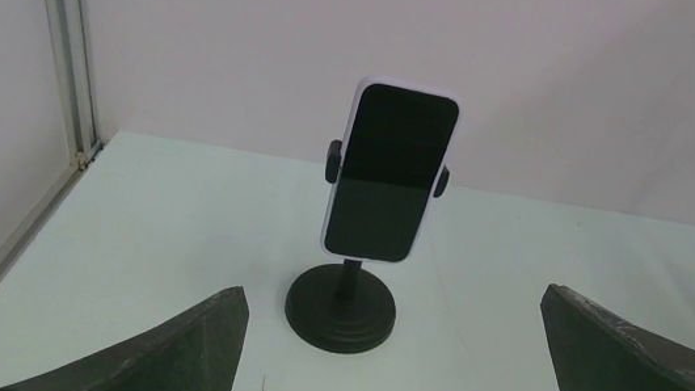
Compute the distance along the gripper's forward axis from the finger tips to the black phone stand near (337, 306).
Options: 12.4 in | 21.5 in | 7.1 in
7.1 in

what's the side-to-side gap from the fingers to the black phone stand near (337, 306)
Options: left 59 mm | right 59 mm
left 59 mm

